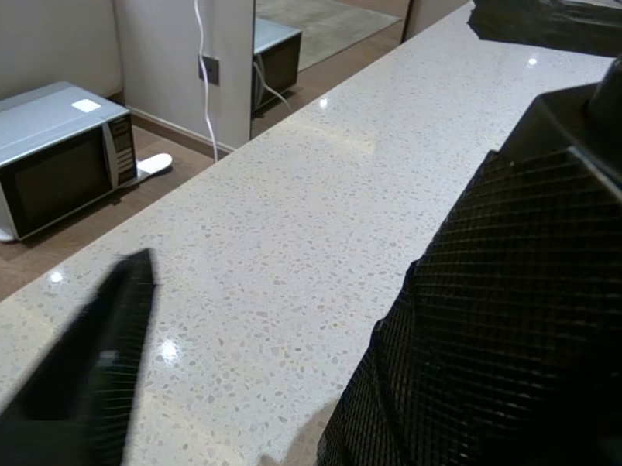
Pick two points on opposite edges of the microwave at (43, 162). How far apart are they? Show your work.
Real size: about 41.0 cm
Edges: (21, 93), (62, 217)
Size in the image = sqrt((62 - 21)^2 + (217 - 93)^2) = 131 px
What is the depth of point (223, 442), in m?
0.210
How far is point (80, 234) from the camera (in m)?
1.499
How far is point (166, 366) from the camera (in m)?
0.235
